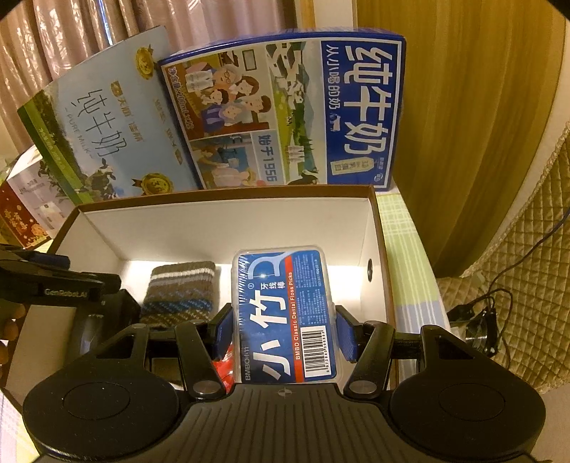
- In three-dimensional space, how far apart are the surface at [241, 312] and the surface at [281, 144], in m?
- Roughly 0.258 metres.
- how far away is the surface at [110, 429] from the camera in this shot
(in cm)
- Roughly 3.6 centimetres.
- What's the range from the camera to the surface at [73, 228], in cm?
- Roughly 25.3 centimetres.
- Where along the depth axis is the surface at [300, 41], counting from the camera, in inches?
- About 8.6 inches.
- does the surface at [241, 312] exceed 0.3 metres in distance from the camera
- Nope.
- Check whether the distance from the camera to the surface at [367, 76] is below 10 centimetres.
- Nope.
